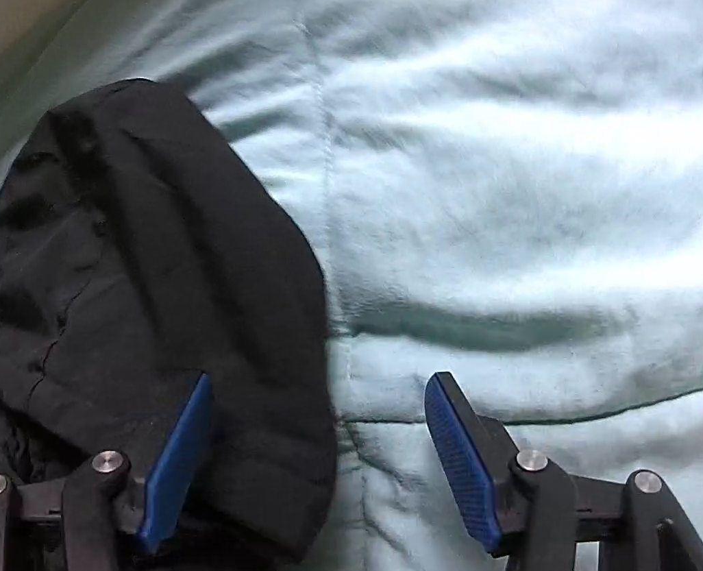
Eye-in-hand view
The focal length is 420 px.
What's the depth to the spot at pixel (422, 221)?
(A) 60 mm
(B) 125 mm
(B) 125 mm
How far away from the viewer does the spot at pixel (392, 140) sit?
(A) 1063 mm
(B) 265 mm
(C) 132 mm
(D) 531 mm
(C) 132 mm
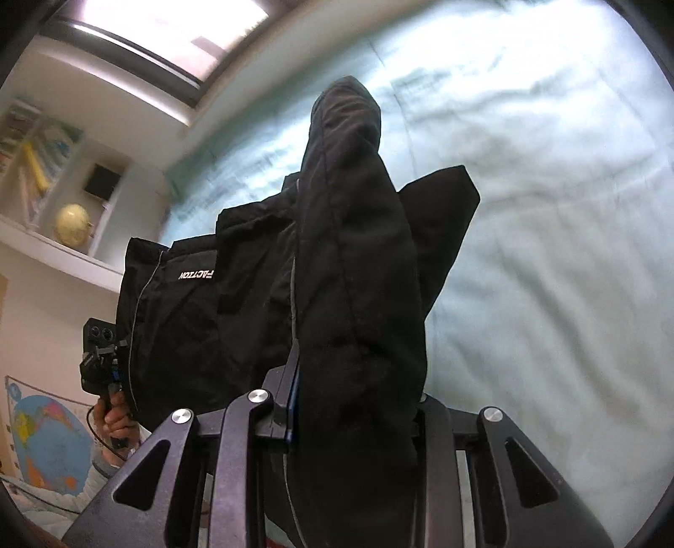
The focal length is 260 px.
What's the depth to the spot at pixel (146, 180)?
(A) 1113 mm
(B) 4887 mm
(C) 10239 mm
(D) 2332 mm
(A) 1113 mm
How far away from the viewer does the spot at pixel (448, 346) sit?
(A) 230 mm
(B) 382 mm
(C) 634 mm
(D) 138 mm
(A) 230 mm
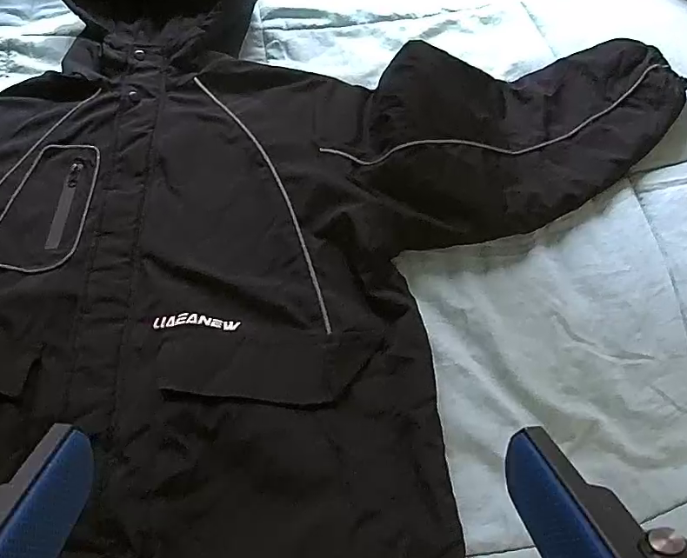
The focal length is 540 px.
What's the depth to the spot at pixel (237, 282)?
(A) 327 mm
(B) 473 mm
(B) 473 mm
How far away from the viewer does the spot at pixel (401, 146) sit?
(A) 319 mm
(B) 521 mm
(C) 852 mm
(B) 521 mm
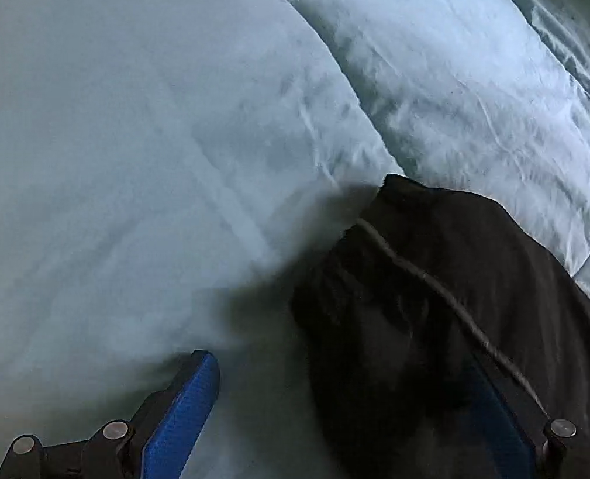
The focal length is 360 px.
What's the depth to the spot at pixel (534, 103)?
(A) 354 mm
(B) 141 mm
(C) 89 mm
(D) 223 mm
(D) 223 mm
How far away from the viewer does the spot at pixel (248, 270) sit?
(A) 131 mm
(B) 280 mm
(A) 131 mm
